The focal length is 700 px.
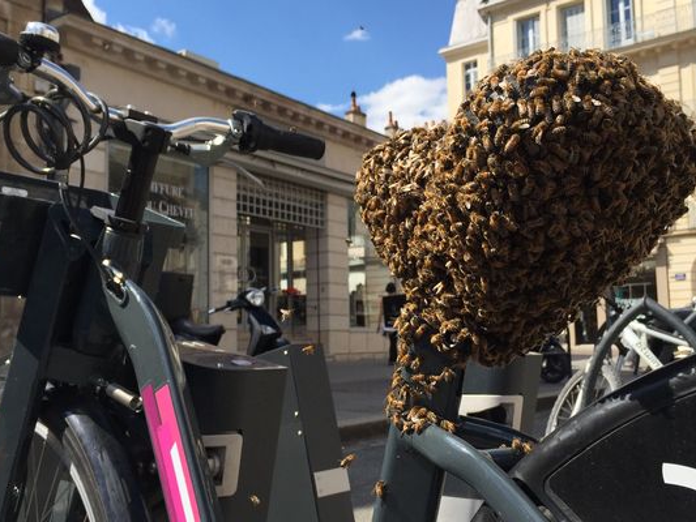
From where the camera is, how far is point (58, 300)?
65.2 inches

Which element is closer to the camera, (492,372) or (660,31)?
(492,372)

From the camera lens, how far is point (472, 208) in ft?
3.71

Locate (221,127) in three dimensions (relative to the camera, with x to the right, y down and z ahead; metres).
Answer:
(-0.32, -0.34, 1.79)

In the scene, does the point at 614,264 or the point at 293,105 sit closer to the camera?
the point at 614,264

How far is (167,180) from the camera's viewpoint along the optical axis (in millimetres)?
11388

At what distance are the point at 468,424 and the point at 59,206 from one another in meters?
1.09

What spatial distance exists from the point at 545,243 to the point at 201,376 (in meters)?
0.90

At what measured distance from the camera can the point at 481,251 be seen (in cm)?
116

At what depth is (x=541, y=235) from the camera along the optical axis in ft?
3.68

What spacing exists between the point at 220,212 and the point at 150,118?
10.8 metres

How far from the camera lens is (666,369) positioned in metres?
1.05

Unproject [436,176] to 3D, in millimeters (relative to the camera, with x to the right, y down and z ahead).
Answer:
(151, -143, 1195)

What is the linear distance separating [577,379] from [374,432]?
8.25 feet

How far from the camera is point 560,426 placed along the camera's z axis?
1153 mm

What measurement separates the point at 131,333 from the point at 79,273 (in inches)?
12.0

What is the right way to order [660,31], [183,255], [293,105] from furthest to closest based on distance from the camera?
[660,31]
[293,105]
[183,255]

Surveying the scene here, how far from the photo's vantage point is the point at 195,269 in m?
11.8

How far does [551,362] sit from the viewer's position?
10985 mm

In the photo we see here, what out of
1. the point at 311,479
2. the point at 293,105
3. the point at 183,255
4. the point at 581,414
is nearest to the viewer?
the point at 581,414

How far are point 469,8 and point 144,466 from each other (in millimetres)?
38227

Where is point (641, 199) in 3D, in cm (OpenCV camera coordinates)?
(49, -10, 116)
